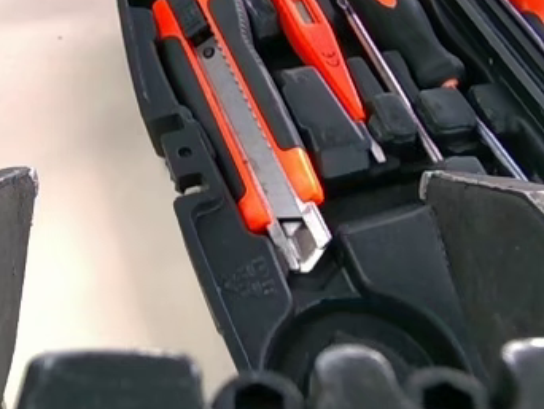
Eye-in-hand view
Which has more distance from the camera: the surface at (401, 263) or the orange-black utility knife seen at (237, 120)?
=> the orange-black utility knife seen at (237, 120)
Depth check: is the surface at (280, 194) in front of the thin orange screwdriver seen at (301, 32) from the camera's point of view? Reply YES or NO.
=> YES
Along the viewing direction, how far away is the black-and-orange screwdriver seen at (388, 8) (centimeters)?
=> roughly 26.6 centimeters
